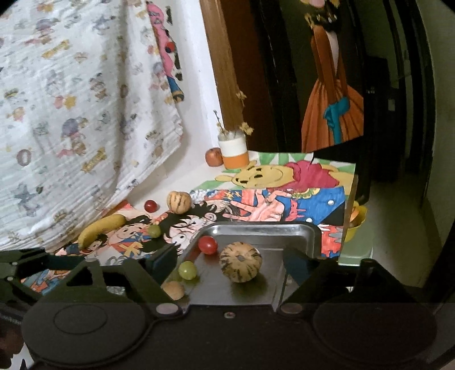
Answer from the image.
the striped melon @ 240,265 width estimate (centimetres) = 5.2
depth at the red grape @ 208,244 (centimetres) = 31.5
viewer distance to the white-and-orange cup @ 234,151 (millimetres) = 605
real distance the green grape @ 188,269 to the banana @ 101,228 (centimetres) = 27.1
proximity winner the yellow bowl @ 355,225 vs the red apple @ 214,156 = yellow bowl
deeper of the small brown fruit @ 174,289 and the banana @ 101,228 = banana
